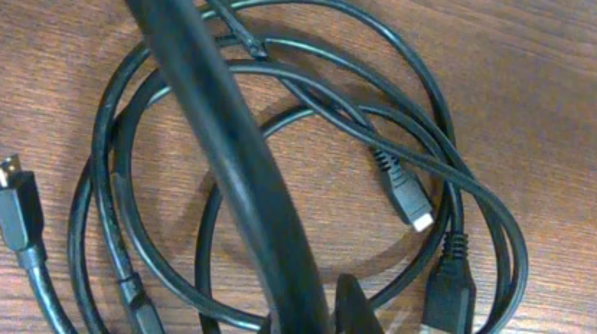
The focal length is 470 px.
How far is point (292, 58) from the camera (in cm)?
20.4
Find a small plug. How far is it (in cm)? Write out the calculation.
Pixel: (450, 288)
Endpoints: (425, 289), (474, 295)
Span in pixels = √((474 − 425)² + (295 − 289)²) = 49 px
True span ≈ 2.1 cm
Distance from the camera = focal length × true span / span in pixels = 470 × 2.1 / 49 = 20.1 cm
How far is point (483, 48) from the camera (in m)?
0.237
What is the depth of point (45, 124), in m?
0.172
